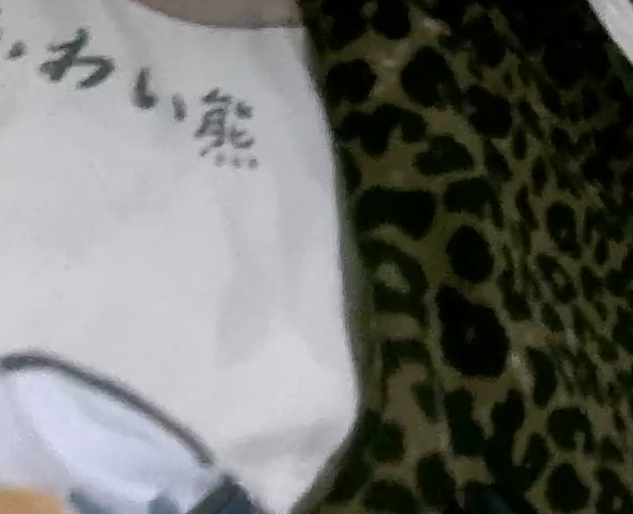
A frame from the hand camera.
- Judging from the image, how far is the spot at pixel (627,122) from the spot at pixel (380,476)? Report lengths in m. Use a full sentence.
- The segment joining the spot at pixel (627,122) and the spot at pixel (380,476) has a length of 0.254 m.
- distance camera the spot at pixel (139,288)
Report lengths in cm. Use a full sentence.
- From the viewpoint of this photo, the spot at pixel (139,288) is 15.9 cm away.
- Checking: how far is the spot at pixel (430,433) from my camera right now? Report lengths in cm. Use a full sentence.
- From the viewpoint of this photo, the spot at pixel (430,433) is 16.0 cm away.
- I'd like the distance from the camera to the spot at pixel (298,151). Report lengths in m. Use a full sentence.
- The z-distance from the camera to the spot at pixel (298,151) is 0.202 m.
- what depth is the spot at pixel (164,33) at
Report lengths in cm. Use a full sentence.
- The estimated depth of the spot at pixel (164,33) from the camera is 19.0 cm.
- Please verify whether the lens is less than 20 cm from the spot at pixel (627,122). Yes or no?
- no
